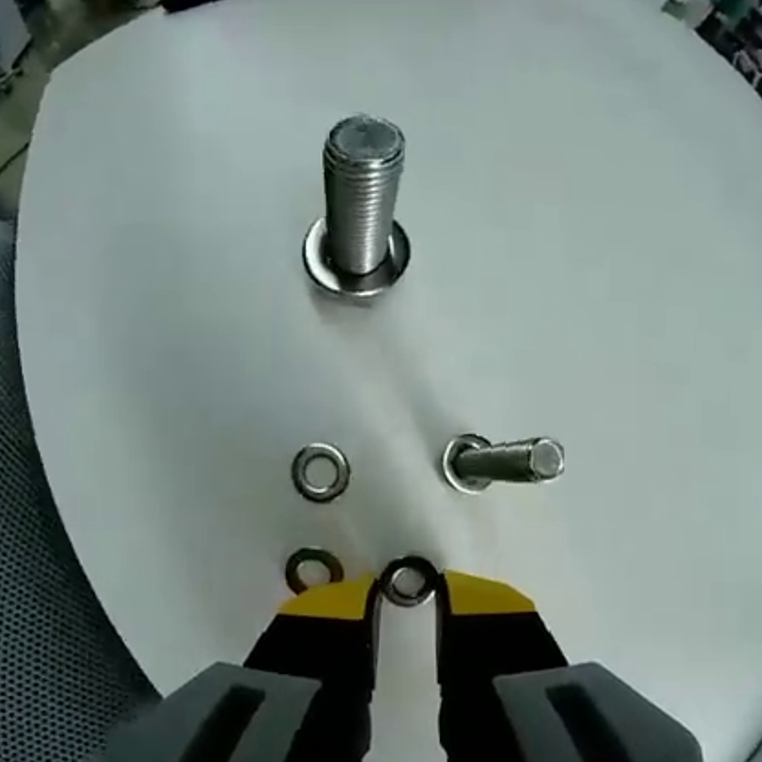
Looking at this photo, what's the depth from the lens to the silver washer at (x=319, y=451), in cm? Close to 12.7 cm.
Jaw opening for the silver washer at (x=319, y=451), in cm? I'd estimate 1.9 cm.
